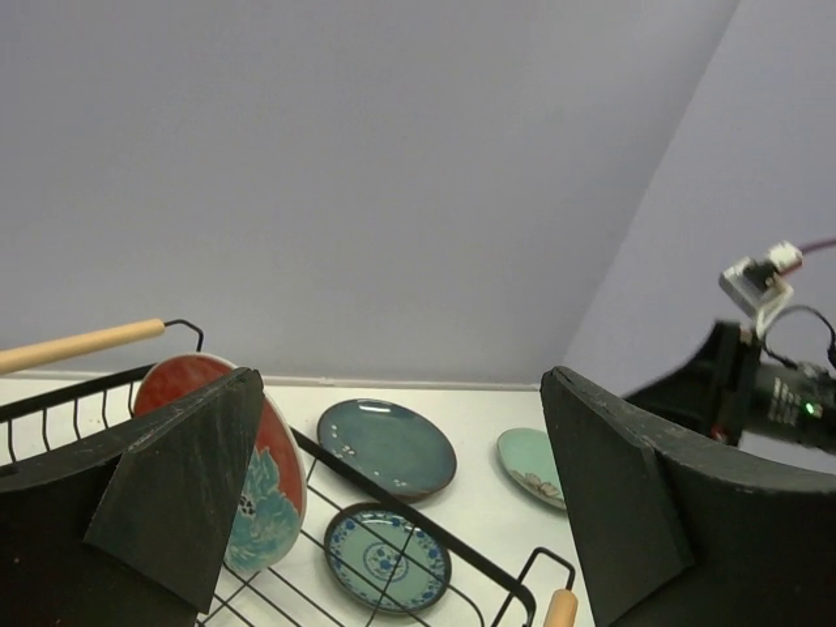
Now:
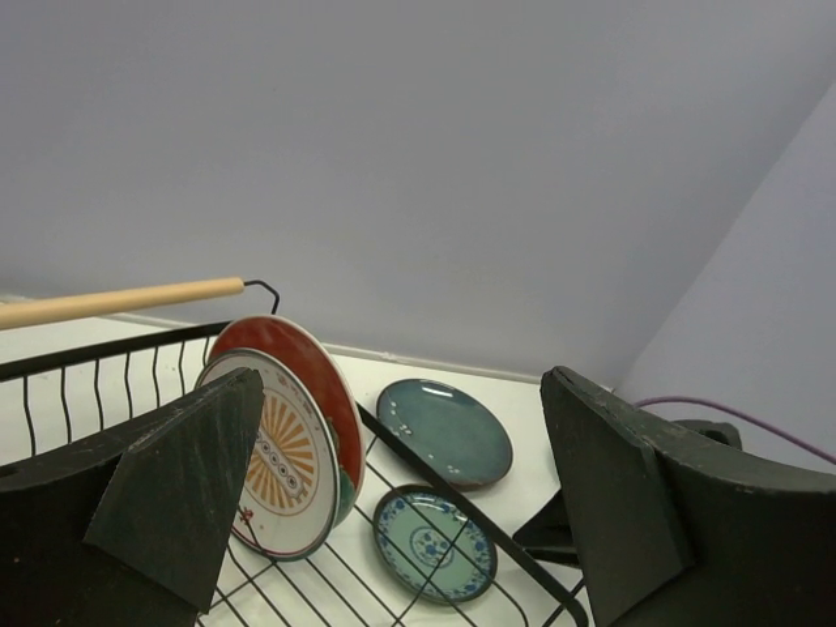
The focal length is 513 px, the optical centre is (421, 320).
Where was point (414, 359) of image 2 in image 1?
[350, 381]
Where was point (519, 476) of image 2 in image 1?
[463, 481]
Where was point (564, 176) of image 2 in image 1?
[474, 189]
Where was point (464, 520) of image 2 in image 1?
[414, 530]
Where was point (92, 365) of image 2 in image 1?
[4, 426]
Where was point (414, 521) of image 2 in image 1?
[366, 539]
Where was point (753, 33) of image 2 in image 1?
[623, 49]
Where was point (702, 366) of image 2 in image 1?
[620, 353]
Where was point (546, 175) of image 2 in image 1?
[456, 190]
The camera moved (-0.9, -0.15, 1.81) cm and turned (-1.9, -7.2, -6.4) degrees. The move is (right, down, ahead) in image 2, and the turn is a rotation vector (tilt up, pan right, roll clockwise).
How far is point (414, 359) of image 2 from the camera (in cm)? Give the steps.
Same point in image 1: (350, 381)
Lens distortion: small
Corrected for the turn = (350, 381) rotated by (1.9, 7.2, 6.4) degrees = (410, 359)
Parallax in x = 410 - 414 = -4 px, too small to triangulate
Estimated depth ~ 91.3 cm
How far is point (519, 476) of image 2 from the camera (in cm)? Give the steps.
Same point in image 1: (463, 481)
Lens distortion: small
Corrected for the turn = (463, 481) rotated by (1.9, 7.2, 6.4) degrees = (510, 472)
Parallax in x = 510 - 519 = -9 px, too small to triangulate
Estimated depth ~ 74.1 cm
